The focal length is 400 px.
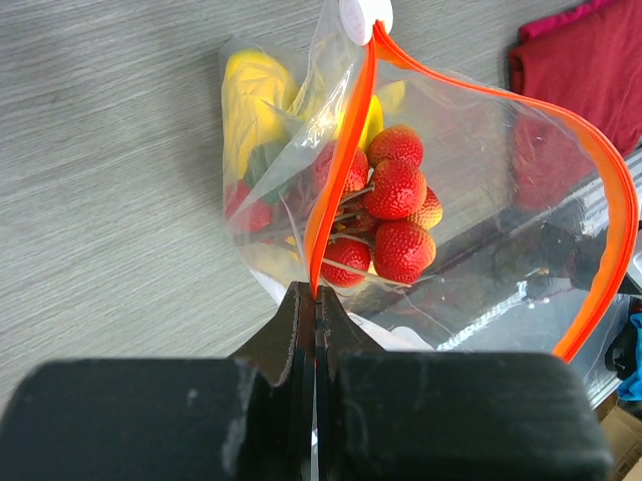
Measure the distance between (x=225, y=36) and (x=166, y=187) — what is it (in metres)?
0.127

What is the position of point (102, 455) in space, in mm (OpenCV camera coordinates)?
(-16, 16, 29)

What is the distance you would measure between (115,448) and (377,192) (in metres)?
0.219

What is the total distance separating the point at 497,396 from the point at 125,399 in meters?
0.030

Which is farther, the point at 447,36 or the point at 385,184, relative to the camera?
the point at 447,36

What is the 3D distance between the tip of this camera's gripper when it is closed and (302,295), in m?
0.021

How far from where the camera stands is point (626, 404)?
118.7 cm

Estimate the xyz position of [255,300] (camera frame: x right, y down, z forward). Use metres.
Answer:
(-0.066, 0.056, 0.388)

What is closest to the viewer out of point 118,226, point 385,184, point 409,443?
point 409,443

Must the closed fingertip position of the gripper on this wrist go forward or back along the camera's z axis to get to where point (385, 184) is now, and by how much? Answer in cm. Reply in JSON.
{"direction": "forward", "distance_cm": 8.8}

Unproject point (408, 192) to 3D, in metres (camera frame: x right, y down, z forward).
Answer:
(0.052, -0.030, 0.238)

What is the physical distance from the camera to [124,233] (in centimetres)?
31.2

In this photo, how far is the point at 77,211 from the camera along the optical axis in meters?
0.291

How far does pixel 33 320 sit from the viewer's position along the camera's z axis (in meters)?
0.298

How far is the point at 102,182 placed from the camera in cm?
29.3

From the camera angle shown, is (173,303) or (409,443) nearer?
(409,443)

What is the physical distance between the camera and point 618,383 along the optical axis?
0.924 m

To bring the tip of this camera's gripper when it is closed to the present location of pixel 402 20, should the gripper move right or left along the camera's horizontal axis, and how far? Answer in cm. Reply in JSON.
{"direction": "right", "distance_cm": 8.0}

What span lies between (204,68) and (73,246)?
16.9 centimetres

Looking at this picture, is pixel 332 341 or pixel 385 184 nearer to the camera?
pixel 332 341

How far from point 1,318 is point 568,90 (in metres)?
0.610

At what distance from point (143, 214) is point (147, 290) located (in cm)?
6.6

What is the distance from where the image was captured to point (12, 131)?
0.259 m

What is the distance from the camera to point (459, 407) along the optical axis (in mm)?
32

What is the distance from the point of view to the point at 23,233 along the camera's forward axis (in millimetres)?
279

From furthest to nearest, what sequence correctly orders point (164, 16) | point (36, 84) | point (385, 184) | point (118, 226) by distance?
point (118, 226) > point (164, 16) > point (36, 84) > point (385, 184)

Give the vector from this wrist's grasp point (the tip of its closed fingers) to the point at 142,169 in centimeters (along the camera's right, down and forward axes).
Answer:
(-13.6, -7.5, 15.5)
